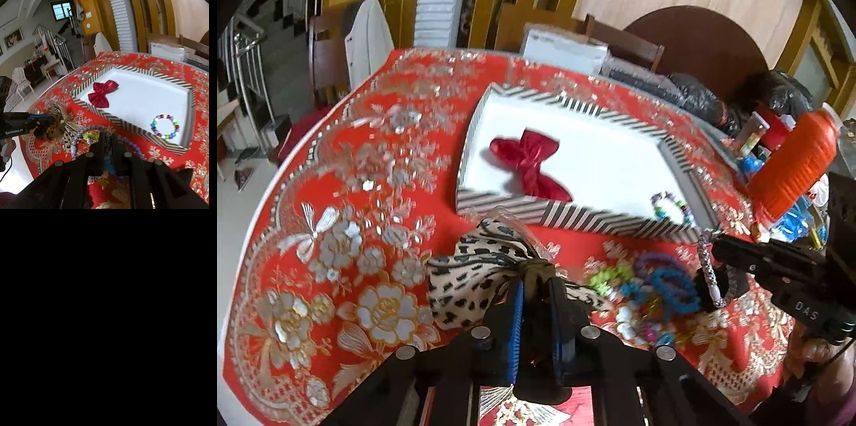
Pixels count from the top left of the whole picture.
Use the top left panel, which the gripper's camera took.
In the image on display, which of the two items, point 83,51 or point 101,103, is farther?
point 83,51

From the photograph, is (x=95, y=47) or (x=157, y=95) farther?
(x=95, y=47)

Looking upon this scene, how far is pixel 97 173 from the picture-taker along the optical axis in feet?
0.212

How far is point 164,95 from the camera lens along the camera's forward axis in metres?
0.257

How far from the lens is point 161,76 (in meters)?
0.286

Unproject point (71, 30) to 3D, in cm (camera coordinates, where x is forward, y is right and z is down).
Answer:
(291.0, -132.2, -296.3)

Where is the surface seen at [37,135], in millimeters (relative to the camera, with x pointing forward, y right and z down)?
(173, -149, 67)

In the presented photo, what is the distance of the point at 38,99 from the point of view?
413 millimetres

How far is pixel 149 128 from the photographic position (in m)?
0.198

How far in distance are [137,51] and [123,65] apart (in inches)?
36.13

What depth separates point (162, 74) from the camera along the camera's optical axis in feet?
0.925

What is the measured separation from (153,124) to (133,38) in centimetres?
120.3

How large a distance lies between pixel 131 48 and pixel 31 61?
135.22 inches

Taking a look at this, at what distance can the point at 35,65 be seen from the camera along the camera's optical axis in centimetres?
258.0

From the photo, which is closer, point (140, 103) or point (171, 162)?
point (171, 162)

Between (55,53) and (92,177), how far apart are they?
3.036 m

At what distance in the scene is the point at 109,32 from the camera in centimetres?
101.0

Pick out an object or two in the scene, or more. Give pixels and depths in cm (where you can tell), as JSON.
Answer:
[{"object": "grey braided bracelet", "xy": [86, 130]}, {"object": "bow", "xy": [66, 125], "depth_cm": 20.6}]
